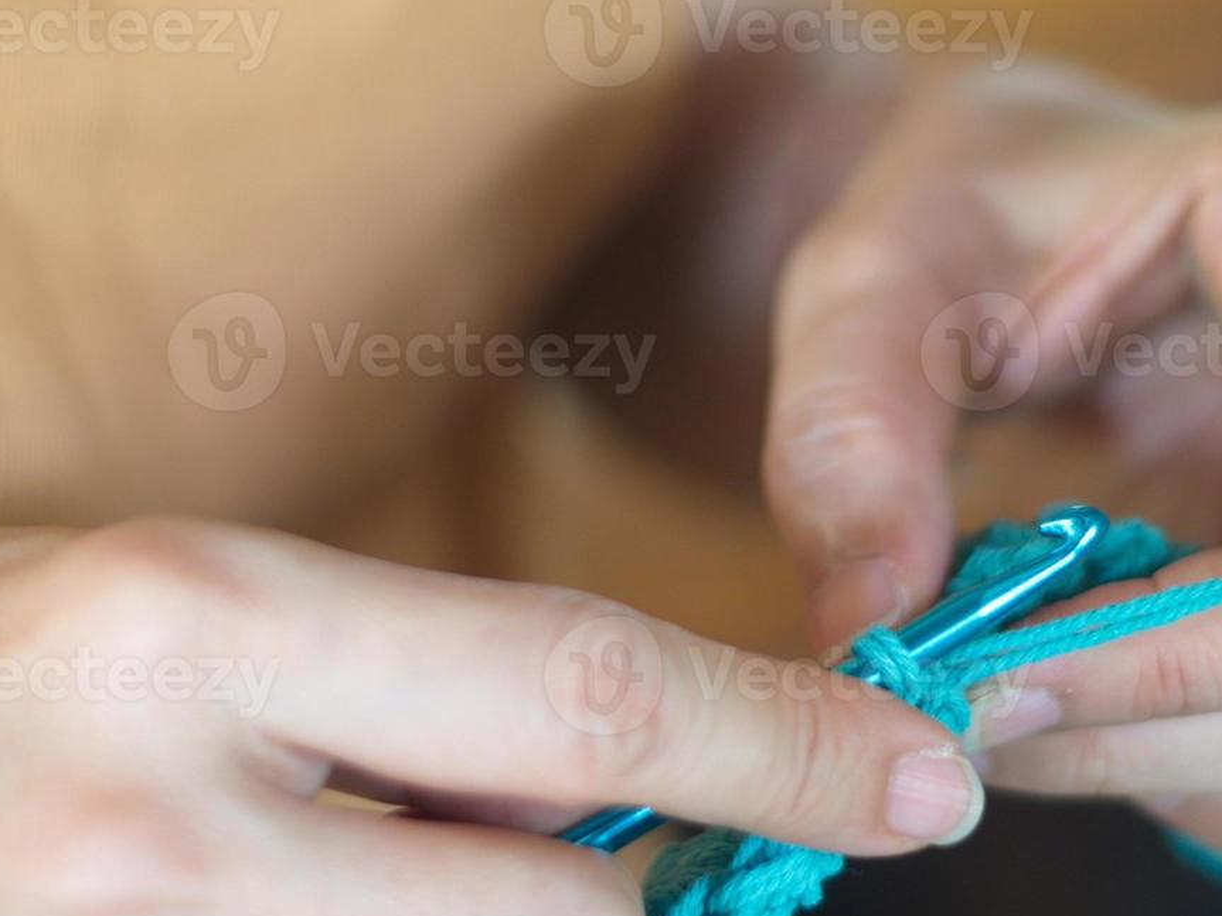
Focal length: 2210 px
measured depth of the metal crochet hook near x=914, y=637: 21.0 centimeters.
